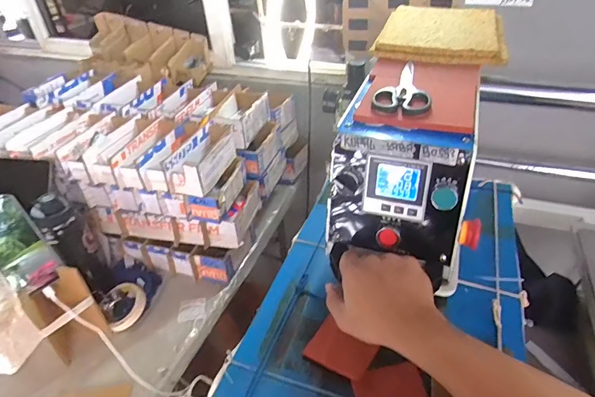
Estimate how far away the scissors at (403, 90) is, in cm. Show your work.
Edge pixels: (371, 100), (432, 100)
Real span across the line of sight ≈ 7.9 cm
Apparent span = 432 - 371 = 61 px
Focal length ≈ 400 px
Depth = focal length × real span / apparent span = 400 × 7.9 / 61 = 51.8 cm
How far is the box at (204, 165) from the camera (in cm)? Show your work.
Edge pixels: (170, 191), (232, 133)
Real span across the line of sight ≈ 17.9 cm
Apparent span = √((232 - 170)² + (191 - 133)²) = 85 px
Depth = focal length × real span / apparent span = 400 × 17.9 / 85 = 84.2 cm
